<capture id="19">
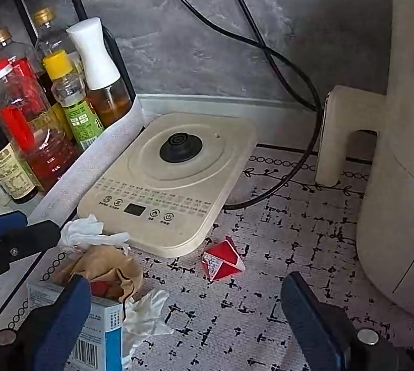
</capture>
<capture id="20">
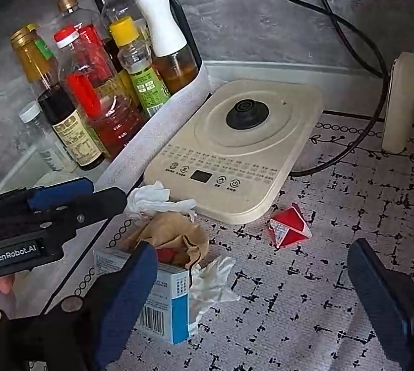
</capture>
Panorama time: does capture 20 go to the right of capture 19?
no
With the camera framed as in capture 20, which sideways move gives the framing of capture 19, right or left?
right
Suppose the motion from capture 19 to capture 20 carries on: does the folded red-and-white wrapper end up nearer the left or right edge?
right
